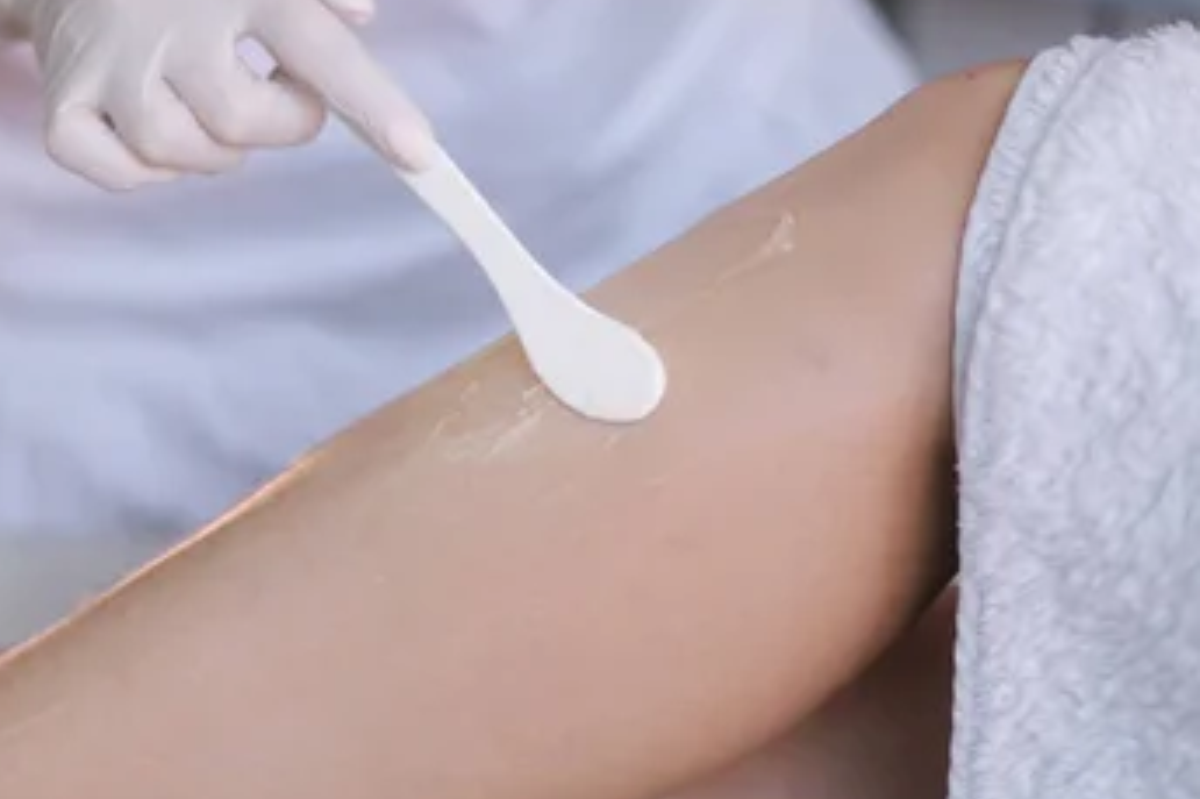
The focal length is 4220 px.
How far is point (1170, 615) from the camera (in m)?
1.24
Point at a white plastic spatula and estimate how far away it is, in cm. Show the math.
Position in the image: (549, 308)
Edges: (423, 172), (647, 416)
Size in pixels = √((647 - 423)² + (416 - 172)²) = 331 px
True size ≈ 10.0 cm
Depth = focal length · true size / size in pixels = 4220 · 10.0 / 331 = 127.5 cm
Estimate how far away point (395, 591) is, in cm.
128.4
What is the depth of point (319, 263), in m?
1.76
